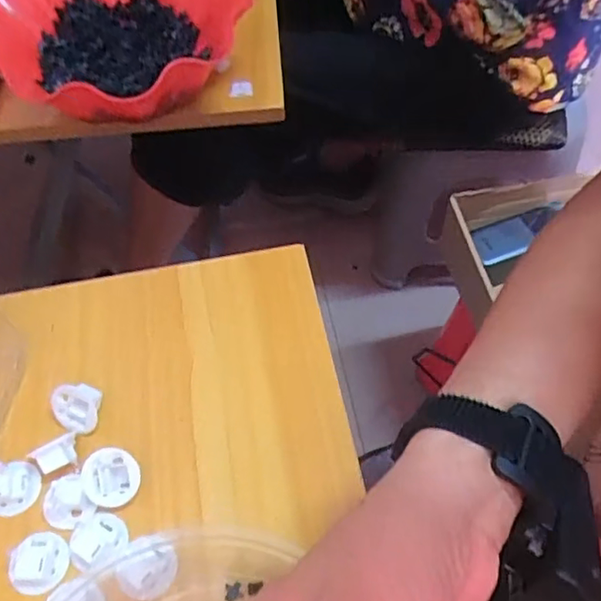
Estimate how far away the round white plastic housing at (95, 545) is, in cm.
32.7
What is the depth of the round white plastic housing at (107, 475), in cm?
34.2
